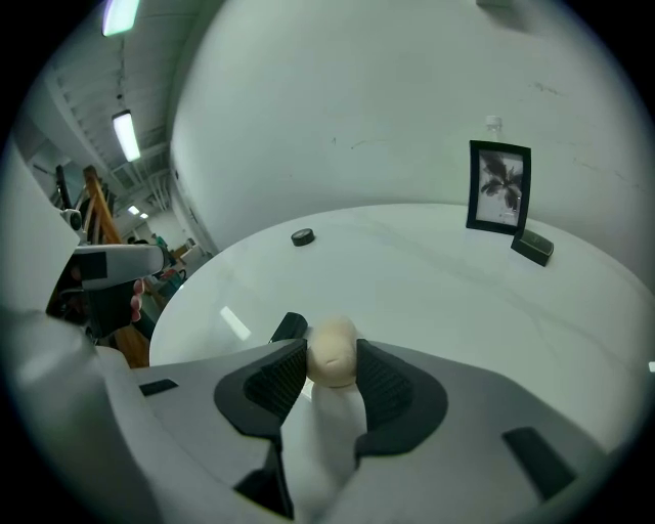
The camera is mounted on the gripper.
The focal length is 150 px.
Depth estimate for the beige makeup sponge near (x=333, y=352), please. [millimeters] around 105 mm
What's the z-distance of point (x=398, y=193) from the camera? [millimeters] around 414 mm
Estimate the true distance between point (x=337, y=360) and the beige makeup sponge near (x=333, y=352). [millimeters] around 7 mm
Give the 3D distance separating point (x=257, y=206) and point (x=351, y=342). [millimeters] around 994 mm
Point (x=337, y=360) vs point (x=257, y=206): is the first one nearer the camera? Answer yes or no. yes
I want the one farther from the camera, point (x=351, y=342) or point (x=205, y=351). point (x=205, y=351)
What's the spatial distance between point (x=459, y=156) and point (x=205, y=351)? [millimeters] around 614 mm
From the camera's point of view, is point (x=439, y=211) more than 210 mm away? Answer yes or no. yes
